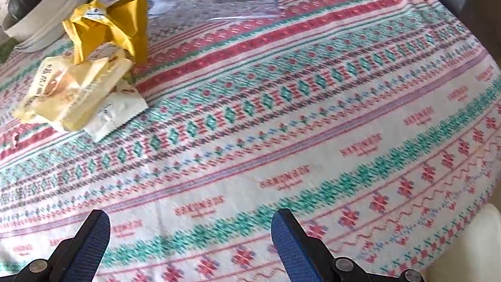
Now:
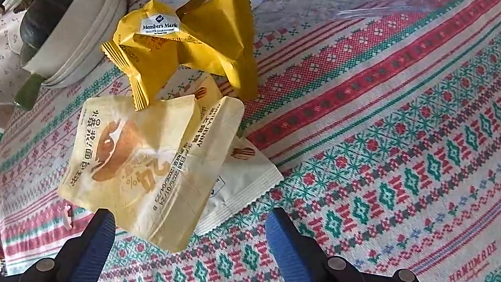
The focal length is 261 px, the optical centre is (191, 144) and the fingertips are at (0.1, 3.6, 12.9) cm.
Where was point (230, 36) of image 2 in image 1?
[131, 24]
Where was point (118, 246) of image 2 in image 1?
[45, 156]
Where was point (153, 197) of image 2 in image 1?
[70, 103]
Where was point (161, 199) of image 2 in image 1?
[74, 104]
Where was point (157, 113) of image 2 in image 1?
[86, 66]
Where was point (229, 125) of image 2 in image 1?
[120, 72]
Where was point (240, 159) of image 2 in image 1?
[125, 94]
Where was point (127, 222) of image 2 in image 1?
[53, 117]
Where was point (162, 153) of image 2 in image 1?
[82, 86]
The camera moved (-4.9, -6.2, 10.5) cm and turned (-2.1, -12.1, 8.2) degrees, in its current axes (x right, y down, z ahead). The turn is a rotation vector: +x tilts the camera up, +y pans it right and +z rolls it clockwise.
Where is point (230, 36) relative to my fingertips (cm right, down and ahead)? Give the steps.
Same point in image 1: (131, 24)
Lens distortion: too large to triangulate
Depth ≈ 13.4 cm
Right of the camera ≈ 2.1 cm
Down from the camera ≈ -6.0 cm
Offset = (right, down, depth) − fingertips = (2.1, -6.0, 13.4) − (0.1, 3.6, 12.9) = (2.0, -9.6, 0.5) cm
Would closing now pinch that exact spot? no
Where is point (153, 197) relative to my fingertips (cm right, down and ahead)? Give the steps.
Same point in image 1: (70, 103)
Lens distortion: noticeable, but triangulation still works here
Without the rotation = (70, 103) rotated by (2.1, 12.1, -8.2) degrees = (126, 109)
Parallax in y = 109 − 197 = -88 px
Pixels from centre = 109 − 144 = -35 px
Depth = (focal length × move down − pixels from centre × move ahead) / parallax = (261 × (-6.2) − (-35) × 10.5) / (-88) = (-1618.2 − (-367.5)) / (-88) = -1250.7 / (-88) = 14.2 cm
Right of the camera = (x − centre x) × depth / focal length = (153 − 191) × 14.2 / 261 = -2.1 cm
Down from the camera = (y − centre y) × depth / focal length = (197 − 144) × 14.2 / 261 = 2.9 cm
Offset = (right, down, depth) − fingertips = (-2.1, 2.9, 14.2) − (0.1, 3.6, 12.9) = (-2.2, -0.7, 1.3) cm
Would closing now pinch that exact spot? maybe
